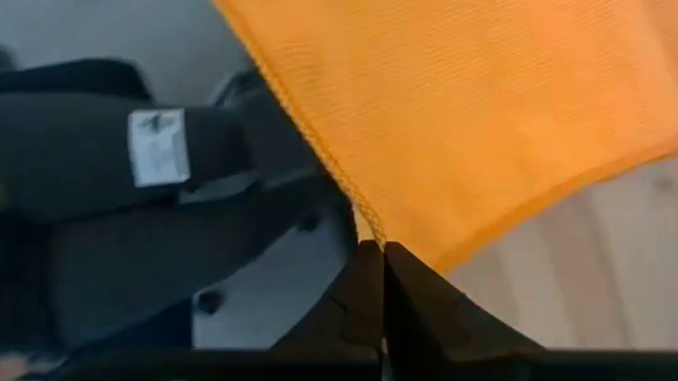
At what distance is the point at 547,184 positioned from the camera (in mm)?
174

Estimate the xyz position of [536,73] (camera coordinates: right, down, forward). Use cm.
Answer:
(8.2, -4.9, 17.1)

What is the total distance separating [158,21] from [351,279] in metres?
1.052

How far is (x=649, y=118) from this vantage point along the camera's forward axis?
176 mm

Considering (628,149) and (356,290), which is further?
(628,149)

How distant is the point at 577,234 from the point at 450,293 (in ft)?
0.507

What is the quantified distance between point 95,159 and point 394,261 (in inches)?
21.71

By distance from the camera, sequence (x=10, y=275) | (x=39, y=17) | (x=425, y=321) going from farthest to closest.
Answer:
(x=39, y=17)
(x=10, y=275)
(x=425, y=321)

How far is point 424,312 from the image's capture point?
2.71 inches

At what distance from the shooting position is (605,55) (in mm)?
173

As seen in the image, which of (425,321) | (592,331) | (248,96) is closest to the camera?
(425,321)

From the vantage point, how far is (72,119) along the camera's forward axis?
537mm

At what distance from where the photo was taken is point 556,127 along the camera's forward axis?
0.175 meters

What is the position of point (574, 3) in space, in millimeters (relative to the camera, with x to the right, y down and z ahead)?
(98, -78, 169)

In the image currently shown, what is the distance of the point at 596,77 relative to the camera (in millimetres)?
174

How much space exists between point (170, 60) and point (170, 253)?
1.886 feet

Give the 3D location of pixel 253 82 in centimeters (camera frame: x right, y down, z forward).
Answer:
(-3.3, -4.2, 16.4)

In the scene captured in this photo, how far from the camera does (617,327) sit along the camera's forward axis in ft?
0.658

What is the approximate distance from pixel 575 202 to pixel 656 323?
2.80 inches

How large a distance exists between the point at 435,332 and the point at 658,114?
0.175m

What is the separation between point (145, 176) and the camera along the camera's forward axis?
21.46 inches

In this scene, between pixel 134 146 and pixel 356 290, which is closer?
pixel 356 290
